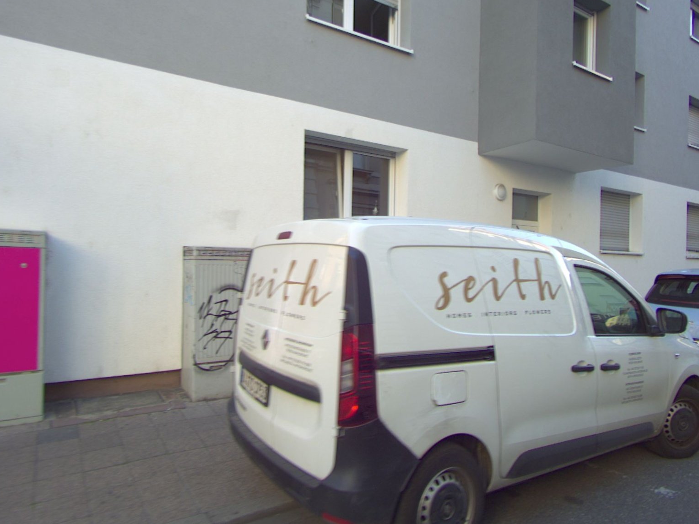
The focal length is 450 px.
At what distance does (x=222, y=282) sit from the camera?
4783mm

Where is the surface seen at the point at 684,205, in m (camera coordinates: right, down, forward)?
(9.11, -1.47, 12.92)

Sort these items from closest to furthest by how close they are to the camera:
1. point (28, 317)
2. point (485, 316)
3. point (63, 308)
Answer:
point (485, 316) < point (28, 317) < point (63, 308)

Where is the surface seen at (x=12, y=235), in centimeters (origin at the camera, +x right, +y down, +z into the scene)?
(-292, -22, 373)

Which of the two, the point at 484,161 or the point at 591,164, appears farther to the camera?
the point at 591,164

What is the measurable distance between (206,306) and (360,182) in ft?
18.5

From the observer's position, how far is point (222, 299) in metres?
4.79

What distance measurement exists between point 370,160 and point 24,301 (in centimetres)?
682

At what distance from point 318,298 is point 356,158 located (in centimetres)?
711

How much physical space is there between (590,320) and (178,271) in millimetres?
3997

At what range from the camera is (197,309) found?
15.2 feet

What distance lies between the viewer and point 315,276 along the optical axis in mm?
2350

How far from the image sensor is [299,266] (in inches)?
96.3

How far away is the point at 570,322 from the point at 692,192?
12.5m

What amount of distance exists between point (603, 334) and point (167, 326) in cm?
413

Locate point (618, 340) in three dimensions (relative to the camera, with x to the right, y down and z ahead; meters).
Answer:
(1.90, 0.53, 3.31)

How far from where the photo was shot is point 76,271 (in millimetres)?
4376

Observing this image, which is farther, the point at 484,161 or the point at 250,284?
the point at 484,161

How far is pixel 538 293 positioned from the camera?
2.86m

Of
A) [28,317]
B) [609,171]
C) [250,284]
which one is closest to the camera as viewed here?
[250,284]

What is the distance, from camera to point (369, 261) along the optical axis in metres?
2.21

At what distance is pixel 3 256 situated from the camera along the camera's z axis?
3675 millimetres
